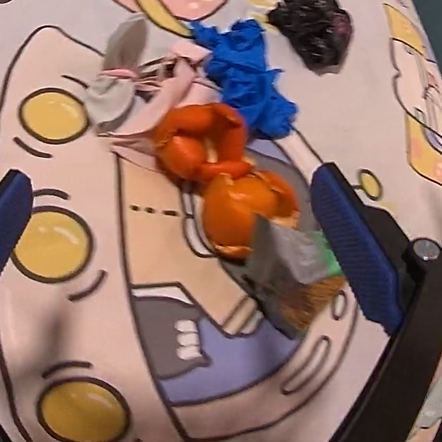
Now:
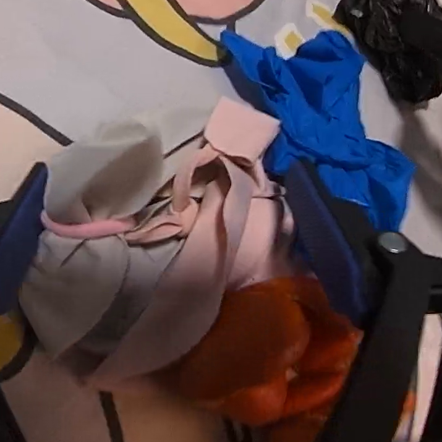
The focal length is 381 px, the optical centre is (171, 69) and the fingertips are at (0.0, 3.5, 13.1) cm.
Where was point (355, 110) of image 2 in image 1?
[261, 55]
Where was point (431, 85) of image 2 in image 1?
[333, 54]
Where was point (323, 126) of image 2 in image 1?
[235, 55]
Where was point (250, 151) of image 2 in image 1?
[194, 58]
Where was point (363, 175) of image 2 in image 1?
[254, 75]
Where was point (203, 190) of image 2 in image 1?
[170, 70]
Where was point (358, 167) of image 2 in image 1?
[252, 72]
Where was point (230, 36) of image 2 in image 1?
[197, 26]
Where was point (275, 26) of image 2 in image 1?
[225, 22]
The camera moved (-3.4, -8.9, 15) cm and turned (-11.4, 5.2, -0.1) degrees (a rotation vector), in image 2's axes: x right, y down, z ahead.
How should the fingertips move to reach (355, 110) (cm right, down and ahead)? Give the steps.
Same point in image 1: (261, 55)
Lens distortion: large, but it mostly cancels out here
With the camera's turn undone = (261, 55) rotated by (11.4, -5.2, 0.1) degrees = (227, -21)
Disparity in y = -21 - 110 = -131 px
Pixels from centre = -21 - 69 = -90 px
Depth = (focal length * move down - pixels from centre * move ahead) / disparity = (381 * (-8.9) - (-90) * 15) / (-131) = (-3390.9 - (-1350)) / (-131) = -2040.9 / (-131) = 15.6 cm
Right of the camera: about 8.3 cm
Down from the camera: about 1.8 cm
From the fingertips = (right, down, depth) - fingertips = (8.3, 1.8, 15.6) - (0.0, 3.5, 13.1) = (8.3, -1.7, 2.5) cm
Between the fingers? no
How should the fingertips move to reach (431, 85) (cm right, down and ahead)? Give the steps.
Same point in image 1: (333, 54)
Lens distortion: too large to triangulate
Depth: about 17.4 cm
Right of the camera: about 14.3 cm
Down from the camera: about 0.9 cm
From the fingertips = (right, down, depth) - fingertips = (14.3, 0.9, 17.4) - (0.0, 3.5, 13.1) = (14.3, -2.6, 4.3) cm
Between the fingers? no
